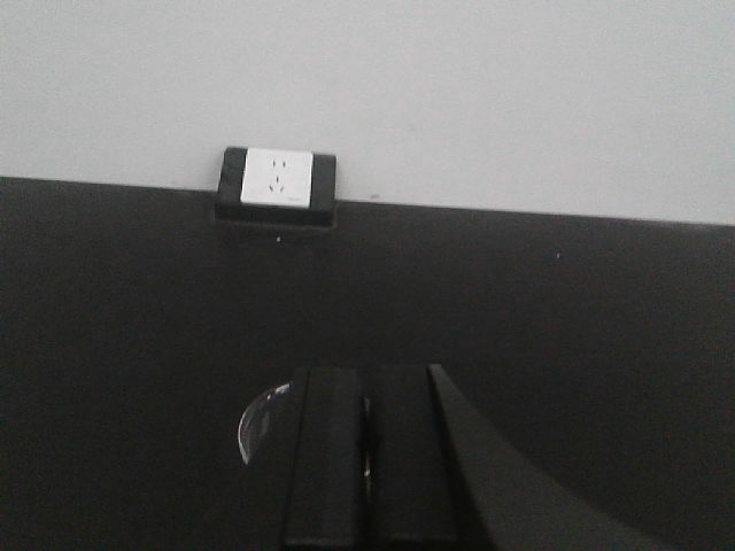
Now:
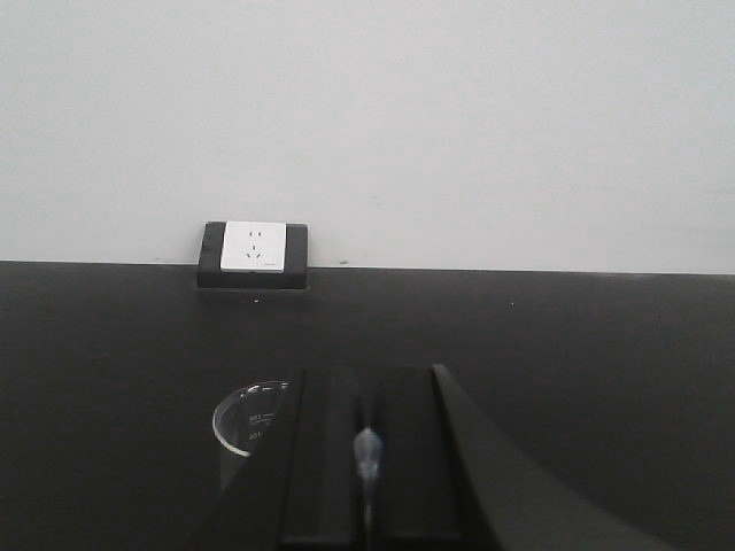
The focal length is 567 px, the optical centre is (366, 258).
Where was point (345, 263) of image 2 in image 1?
[376, 197]
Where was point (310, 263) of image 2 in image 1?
[338, 196]
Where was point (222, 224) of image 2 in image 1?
[242, 150]
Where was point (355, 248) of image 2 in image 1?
[387, 182]
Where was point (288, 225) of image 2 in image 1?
[315, 154]
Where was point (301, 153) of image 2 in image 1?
[332, 72]
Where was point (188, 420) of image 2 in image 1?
[203, 387]
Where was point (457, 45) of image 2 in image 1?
out of view
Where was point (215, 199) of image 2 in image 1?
[235, 120]
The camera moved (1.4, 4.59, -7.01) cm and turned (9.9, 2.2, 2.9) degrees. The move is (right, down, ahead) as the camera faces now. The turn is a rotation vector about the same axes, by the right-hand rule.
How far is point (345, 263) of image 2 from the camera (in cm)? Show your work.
In image 1: (376, 197)
Lens distortion: small
Without the rotation = (376, 197) rotated by (-9.9, -2.2, -2.9) degrees = (354, 295)
Parallax in y = 295 - 263 = 32 px
Pixels from centre = 295 - 258 = 37 px
Depth = (focal length × move down - pixels from centre × move ahead) / parallax = (567 × 4.59 - 37 × (-7.01)) / 32 = (2602.53 - (-259.37)) / 32 = 2861.9 / 32 = 89.4 cm
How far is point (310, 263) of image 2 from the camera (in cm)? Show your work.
In image 1: (338, 196)
Lens distortion: small
Without the rotation = (338, 196) rotated by (-9.9, -2.2, -2.9) degrees = (316, 296)
Parallax in y = 296 - 263 = 33 px
Pixels from centre = 296 - 258 = 38 px
Depth = (focal length × move down - pixels from centre × move ahead) / parallax = (567 × 4.59 - 38 × (-7.01)) / 33 = (2602.53 - (-266.38)) / 33 = 2868.91 / 33 = 86.9 cm
